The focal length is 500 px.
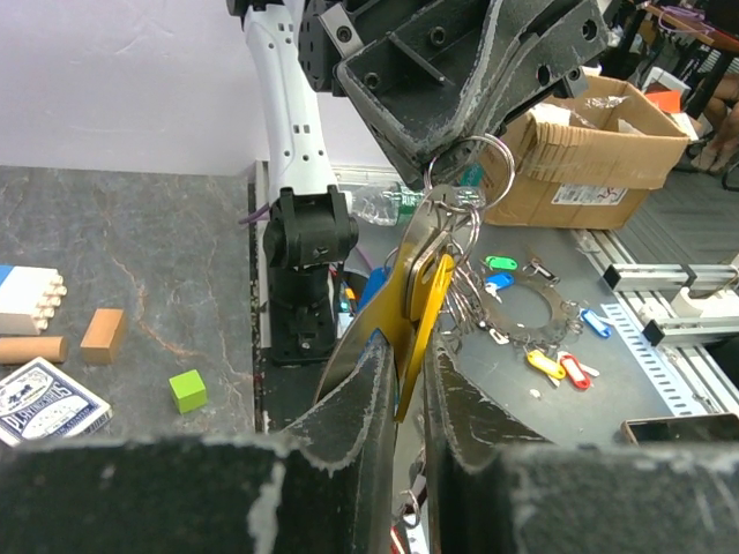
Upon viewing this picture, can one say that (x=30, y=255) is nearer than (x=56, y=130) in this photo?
Yes

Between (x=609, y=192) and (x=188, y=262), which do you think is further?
(x=609, y=192)

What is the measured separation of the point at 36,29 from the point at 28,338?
0.40 m

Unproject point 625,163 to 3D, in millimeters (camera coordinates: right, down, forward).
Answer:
(377, -168, 701)

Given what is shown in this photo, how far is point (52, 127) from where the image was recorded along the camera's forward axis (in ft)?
2.36

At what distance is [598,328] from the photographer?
640 mm

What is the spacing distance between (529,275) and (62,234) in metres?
0.60

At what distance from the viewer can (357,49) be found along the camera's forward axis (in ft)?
0.62

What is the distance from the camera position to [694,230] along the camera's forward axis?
259.8 centimetres

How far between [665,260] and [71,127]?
8.057ft

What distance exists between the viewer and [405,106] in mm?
162

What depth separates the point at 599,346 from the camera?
24.38 inches

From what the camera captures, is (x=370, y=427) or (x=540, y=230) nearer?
(x=370, y=427)

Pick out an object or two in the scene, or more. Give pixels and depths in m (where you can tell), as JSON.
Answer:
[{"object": "yellow-headed key", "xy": [425, 302], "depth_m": 0.128}, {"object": "keyring", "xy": [486, 165]}, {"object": "green cube", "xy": [186, 391], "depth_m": 0.465}]

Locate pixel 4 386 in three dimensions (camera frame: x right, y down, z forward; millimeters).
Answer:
(-308, 93, 450)

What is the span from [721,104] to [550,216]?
3060 millimetres

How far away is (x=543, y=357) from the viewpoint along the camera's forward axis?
0.58 metres

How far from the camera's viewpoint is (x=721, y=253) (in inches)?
96.75
